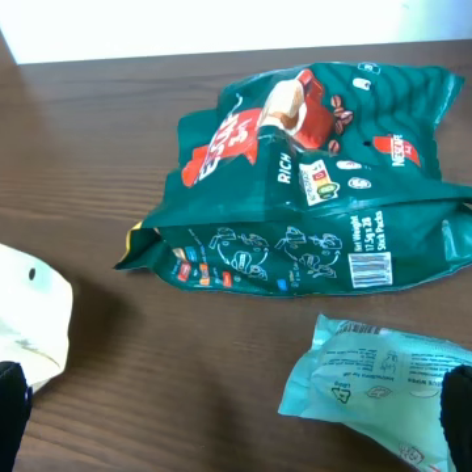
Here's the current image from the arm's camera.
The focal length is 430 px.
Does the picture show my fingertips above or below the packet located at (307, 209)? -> below
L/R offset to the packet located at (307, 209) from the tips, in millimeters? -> right by 41 mm
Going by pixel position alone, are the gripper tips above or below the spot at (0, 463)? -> above
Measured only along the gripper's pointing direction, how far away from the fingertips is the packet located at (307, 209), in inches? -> 5.7 in
